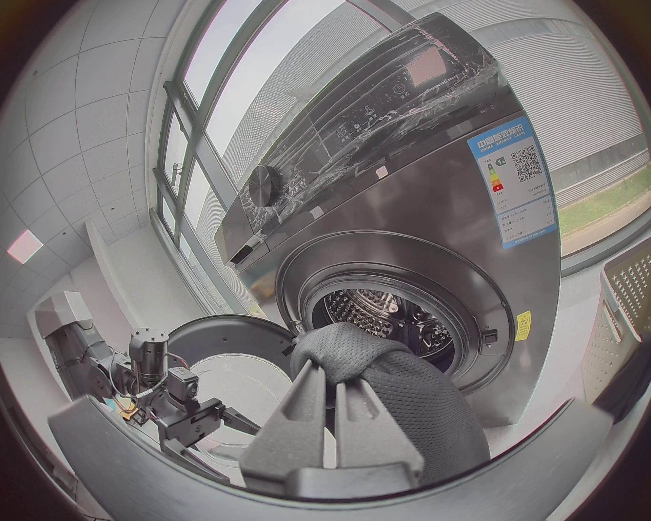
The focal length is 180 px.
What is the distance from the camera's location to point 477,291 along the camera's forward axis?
16.9 cm

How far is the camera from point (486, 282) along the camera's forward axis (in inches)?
6.10

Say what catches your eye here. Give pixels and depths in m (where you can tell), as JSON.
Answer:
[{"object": "garment", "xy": [407, 401]}, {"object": "drum", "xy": [382, 318], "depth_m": 0.612}]

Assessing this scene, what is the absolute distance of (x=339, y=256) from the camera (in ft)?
0.819

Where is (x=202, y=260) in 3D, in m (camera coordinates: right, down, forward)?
(-1.815, 0.008, 2.264)

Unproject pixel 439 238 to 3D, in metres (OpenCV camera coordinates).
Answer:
(0.117, -0.022, 0.163)

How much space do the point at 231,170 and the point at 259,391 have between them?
1521mm

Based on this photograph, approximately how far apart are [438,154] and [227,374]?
50.5cm

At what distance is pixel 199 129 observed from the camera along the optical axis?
1.140m

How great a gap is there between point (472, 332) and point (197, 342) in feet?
1.652

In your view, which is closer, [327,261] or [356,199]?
[356,199]

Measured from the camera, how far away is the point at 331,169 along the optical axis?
0.175 meters

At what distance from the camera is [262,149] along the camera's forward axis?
1.018 meters

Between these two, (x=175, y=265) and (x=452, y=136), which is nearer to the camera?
(x=452, y=136)

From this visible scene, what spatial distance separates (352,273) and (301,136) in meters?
0.192

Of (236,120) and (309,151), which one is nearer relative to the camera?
(309,151)

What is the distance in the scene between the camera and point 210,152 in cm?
119.8

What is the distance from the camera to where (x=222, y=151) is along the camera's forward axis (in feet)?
3.927
